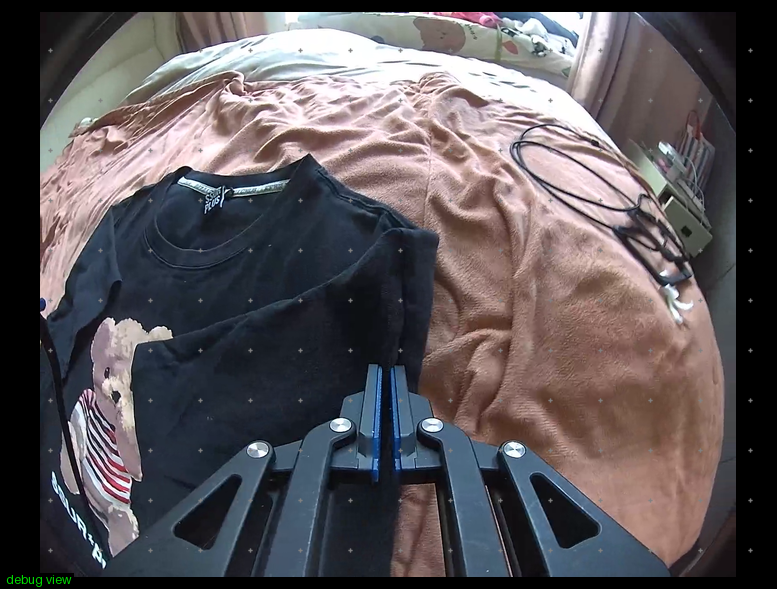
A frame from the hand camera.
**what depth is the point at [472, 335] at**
18.6 cm

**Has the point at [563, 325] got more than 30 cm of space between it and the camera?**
Nope

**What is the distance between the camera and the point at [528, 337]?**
17.7 cm

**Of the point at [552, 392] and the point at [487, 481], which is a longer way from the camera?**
The point at [552, 392]

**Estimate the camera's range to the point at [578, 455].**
13.4 cm

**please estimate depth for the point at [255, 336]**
18.0 cm

